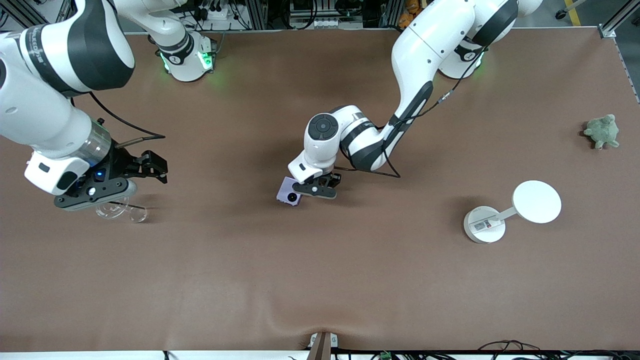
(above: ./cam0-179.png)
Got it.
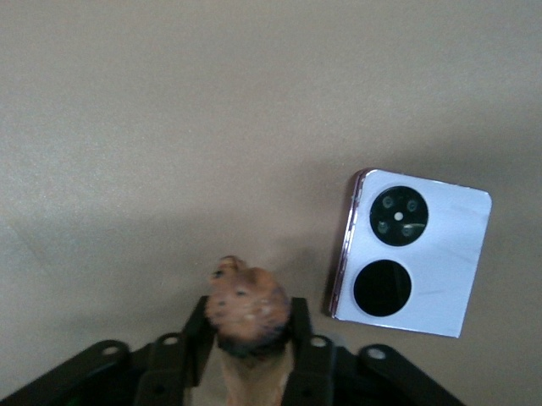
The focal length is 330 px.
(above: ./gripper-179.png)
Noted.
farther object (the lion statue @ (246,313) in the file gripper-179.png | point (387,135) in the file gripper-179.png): Point (387,135) in the file gripper-179.png.
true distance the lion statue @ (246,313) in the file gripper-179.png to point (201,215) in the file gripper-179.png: 8.1 cm.
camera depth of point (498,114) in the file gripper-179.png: 18.4 cm.
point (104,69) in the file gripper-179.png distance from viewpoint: 17.1 cm.
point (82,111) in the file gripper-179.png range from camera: 17.3 cm.
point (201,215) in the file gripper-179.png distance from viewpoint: 18.1 cm.
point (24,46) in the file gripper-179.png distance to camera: 16.8 cm.
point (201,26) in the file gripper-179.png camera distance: 17.2 cm.
